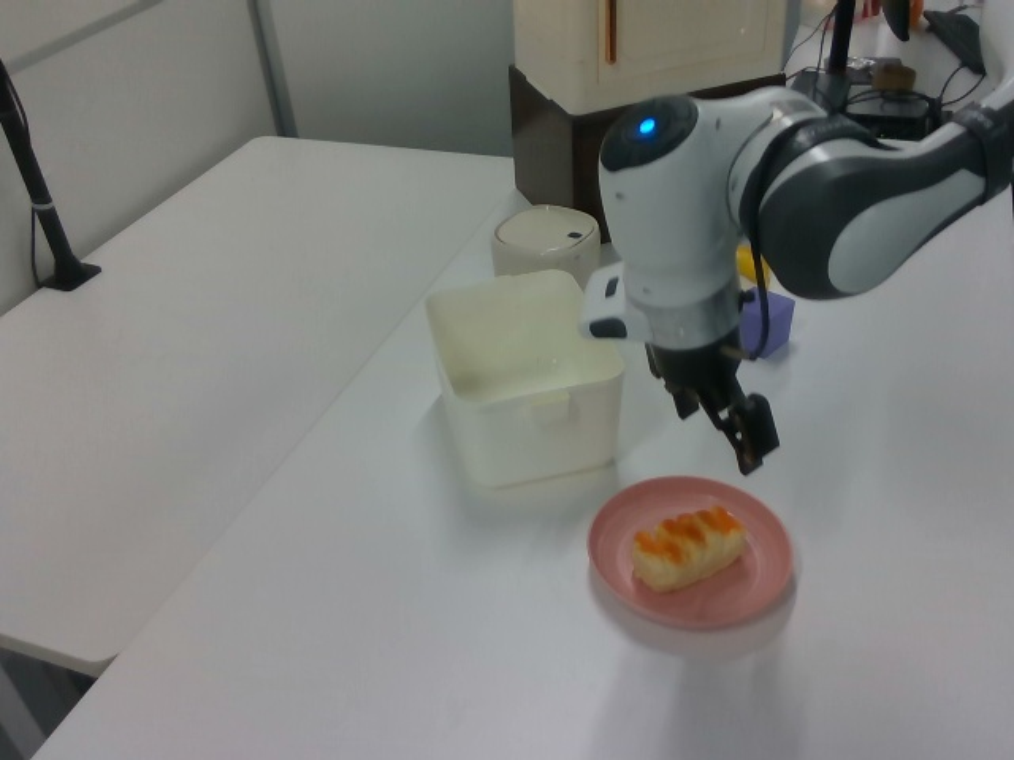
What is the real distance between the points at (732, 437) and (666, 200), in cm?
25.8
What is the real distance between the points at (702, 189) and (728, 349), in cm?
16.4
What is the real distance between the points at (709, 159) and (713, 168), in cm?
1.0
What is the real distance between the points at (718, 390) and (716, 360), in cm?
3.6
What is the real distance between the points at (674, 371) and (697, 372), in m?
0.020
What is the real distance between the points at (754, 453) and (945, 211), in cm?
25.7
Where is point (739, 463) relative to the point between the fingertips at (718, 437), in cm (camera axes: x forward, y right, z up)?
-4.7, 0.8, -2.0
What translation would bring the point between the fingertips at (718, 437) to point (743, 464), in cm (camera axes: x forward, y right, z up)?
-4.6, 1.2, -2.1
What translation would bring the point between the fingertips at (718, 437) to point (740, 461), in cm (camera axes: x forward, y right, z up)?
-5.2, 0.8, -1.8
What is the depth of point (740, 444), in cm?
82.5
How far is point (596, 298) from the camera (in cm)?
77.8
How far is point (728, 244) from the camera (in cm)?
71.7
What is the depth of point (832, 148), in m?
0.630
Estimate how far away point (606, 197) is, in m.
0.678
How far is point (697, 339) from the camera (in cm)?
74.4
